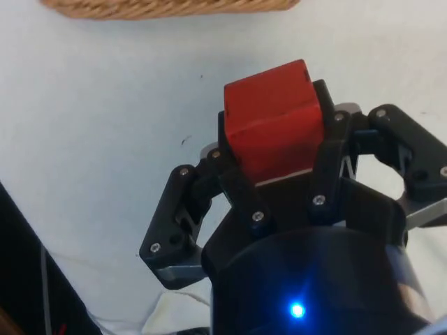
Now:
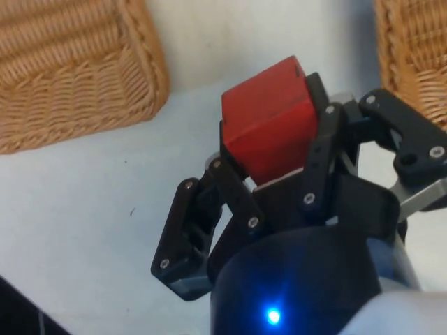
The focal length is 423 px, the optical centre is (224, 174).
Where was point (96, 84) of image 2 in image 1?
out of view
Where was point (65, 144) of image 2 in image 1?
[139, 39]
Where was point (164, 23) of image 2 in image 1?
out of view
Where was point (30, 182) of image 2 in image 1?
[81, 80]
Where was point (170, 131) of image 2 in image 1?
[265, 48]
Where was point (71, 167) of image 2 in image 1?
[136, 70]
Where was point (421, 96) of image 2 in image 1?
out of view
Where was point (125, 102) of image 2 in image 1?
out of view
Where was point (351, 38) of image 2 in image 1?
out of view
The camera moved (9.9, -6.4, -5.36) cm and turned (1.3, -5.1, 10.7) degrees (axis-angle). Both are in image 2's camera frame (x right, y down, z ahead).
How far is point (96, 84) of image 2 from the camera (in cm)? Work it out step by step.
Same point in image 1: out of view, so can't triangulate
Depth ≈ 34.5 cm
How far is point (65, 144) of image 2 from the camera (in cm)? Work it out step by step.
Same point in image 1: (139, 39)
Lens distortion: small
With the camera's turn undone = (139, 39) rotated by (-1.3, 5.1, -10.7) degrees = (156, 66)
Shift in x = 156 - 65 = 91 px
Pixels from centre = 156 - 224 = -68 px
Depth = (focal length · move right - pixels from centre · move ahead) / shift = (423 · 9.9 - (-68) · (-5.36)) / 91 = (4187.7 - 364.48) / 91 = 3823.22 / 91 = 42.0 cm
